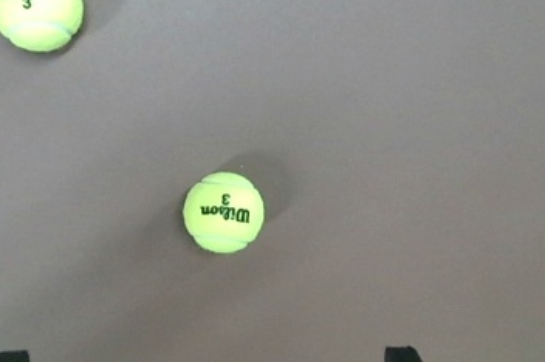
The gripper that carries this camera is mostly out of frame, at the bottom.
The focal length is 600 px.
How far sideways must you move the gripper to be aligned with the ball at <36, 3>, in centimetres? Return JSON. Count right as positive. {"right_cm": -14.5}
